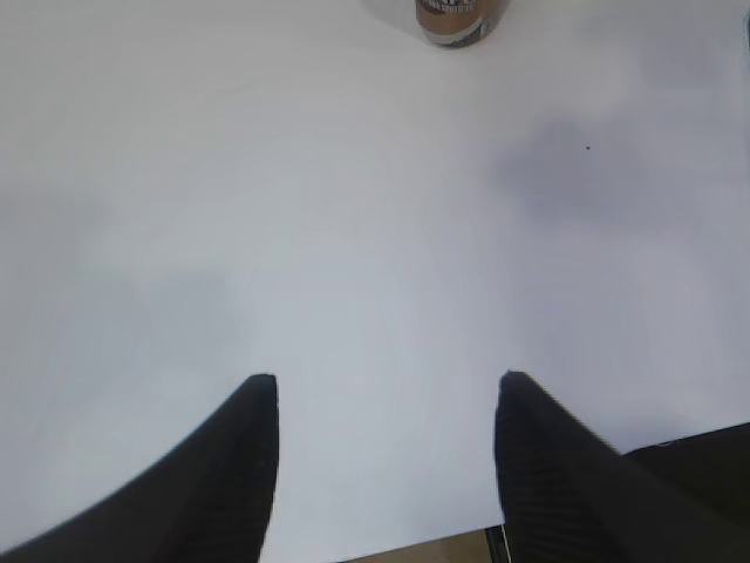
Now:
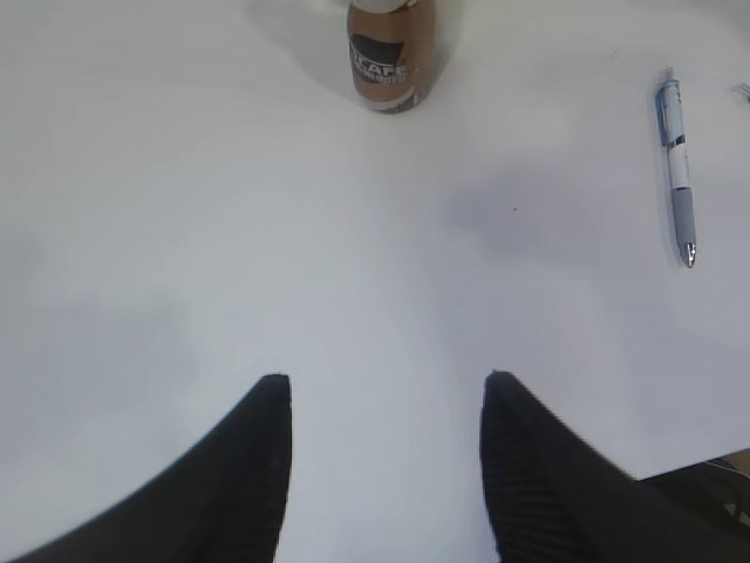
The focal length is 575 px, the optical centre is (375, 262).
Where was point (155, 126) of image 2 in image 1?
[214, 68]
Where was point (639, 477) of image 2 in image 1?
[717, 431]
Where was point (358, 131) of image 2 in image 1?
[420, 69]
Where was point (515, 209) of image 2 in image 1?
[589, 148]
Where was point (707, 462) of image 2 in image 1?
out of view
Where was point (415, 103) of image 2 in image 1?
[482, 36]
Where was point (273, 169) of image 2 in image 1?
[333, 111]
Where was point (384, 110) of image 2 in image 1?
[449, 44]
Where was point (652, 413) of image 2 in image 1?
[734, 364]
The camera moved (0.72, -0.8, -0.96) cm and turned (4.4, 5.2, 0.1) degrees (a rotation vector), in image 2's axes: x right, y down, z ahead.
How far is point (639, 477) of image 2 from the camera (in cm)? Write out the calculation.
Same point in image 1: (717, 431)
Lens distortion: small
Corrected for the turn = (717, 431) rotated by (-4.4, -5.2, -0.1) degrees = (658, 470)
Disparity in x = 658 - 639 = 19 px
Pixels from centre = 658 - 375 = 283 px
Depth = (focal length * move right - pixels from centre * move ahead) / disparity = (575 * 0.72 - 283 * (-0.96)) / 19 = (414 - (-271.68)) / 19 = 685.68 / 19 = 36.1 cm
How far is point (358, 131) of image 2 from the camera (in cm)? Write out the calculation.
Same point in image 1: (420, 69)
Lens distortion: small
Corrected for the turn = (420, 69) rotated by (-4.4, -5.2, -0.1) degrees = (367, 117)
Disparity in y = 117 - 131 = -14 px
Pixels from centre = 117 - 262 = -145 px
Depth = (focal length * move down - pixels from centre * move ahead) / disparity = (575 * (-0.8) - (-145) * (-0.96)) / (-14) = (-460 - 139.2) / (-14) = -599.2 / (-14) = 42.8 cm
